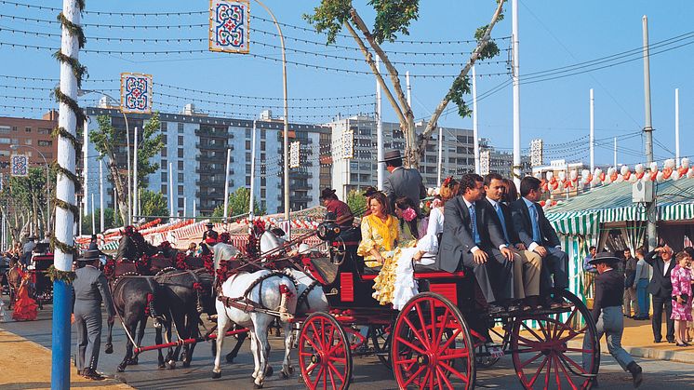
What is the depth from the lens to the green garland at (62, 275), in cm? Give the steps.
Edges: (44, 275), (75, 274)
Real size across the view ≈ 35.3 cm
Size in the image = sqrt((75 - 44)^2 + (275 - 274)^2) = 31 px
Focal length ≈ 840 px
Depth = focal length * real size / size in the image = 840 * 35.3 / 31 = 956.5 cm
